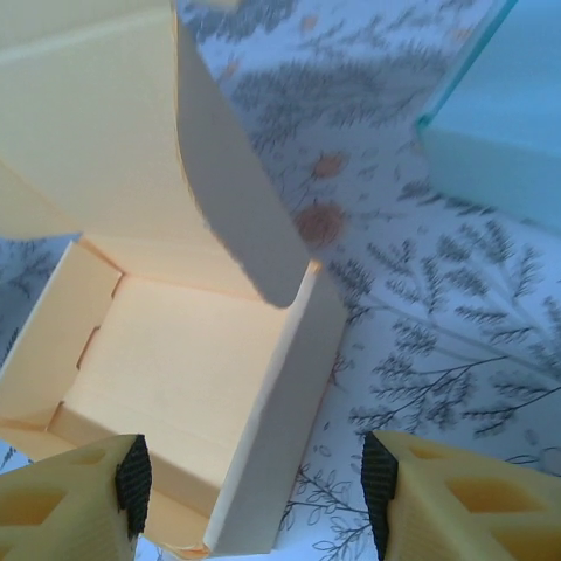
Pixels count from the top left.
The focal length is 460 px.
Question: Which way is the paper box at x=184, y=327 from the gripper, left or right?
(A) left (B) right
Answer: A

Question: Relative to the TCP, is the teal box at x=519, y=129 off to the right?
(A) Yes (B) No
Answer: A

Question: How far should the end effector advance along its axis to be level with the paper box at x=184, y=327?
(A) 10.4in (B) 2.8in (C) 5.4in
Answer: C

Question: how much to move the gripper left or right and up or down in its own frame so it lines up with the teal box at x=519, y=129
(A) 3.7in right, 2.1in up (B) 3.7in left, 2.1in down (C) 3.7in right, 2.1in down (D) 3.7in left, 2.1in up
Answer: A

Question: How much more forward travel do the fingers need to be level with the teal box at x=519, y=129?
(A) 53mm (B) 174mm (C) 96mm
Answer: C

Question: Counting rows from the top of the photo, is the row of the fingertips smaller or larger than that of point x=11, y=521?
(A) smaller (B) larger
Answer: A

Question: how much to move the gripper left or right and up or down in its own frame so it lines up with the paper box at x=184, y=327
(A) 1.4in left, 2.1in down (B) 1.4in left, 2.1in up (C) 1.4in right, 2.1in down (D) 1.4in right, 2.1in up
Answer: A

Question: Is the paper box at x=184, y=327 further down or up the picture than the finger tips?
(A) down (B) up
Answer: B

